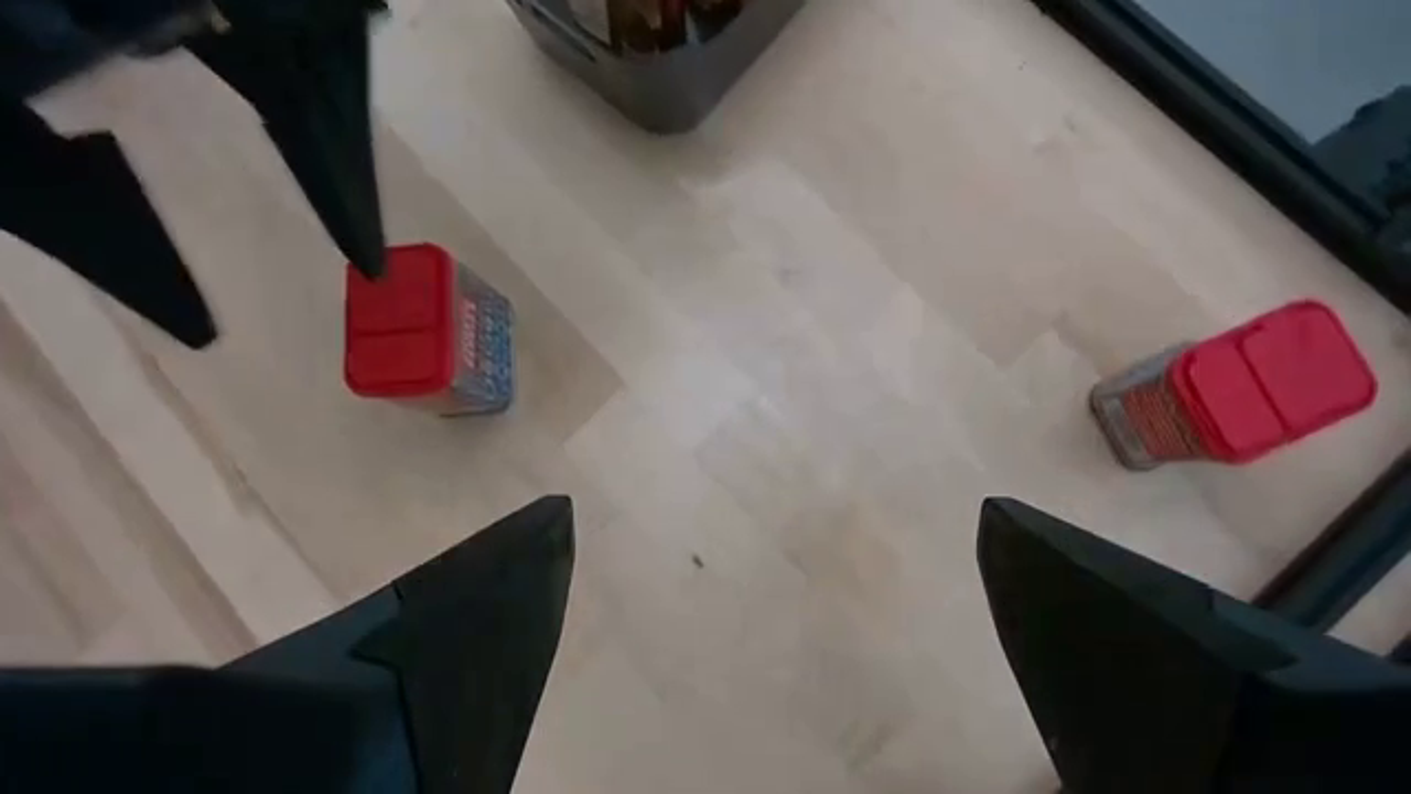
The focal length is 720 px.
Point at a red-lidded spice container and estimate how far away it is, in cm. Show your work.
Position in the image: (1231, 395)
Opposite edges: (1209, 341), (1261, 455)
Size in the image = sqrt((1261 - 1209)^2 + (455 - 341)^2) = 125 px
Physical size: about 4.7 cm
Depth = focal length * physical size / size in the image = 720 * 4.7 / 125 = 27.1 cm
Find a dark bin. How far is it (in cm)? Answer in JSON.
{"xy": [664, 87], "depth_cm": 33.5}
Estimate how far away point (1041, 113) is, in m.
0.37
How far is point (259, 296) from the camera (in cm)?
39.9
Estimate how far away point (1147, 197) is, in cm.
36.1
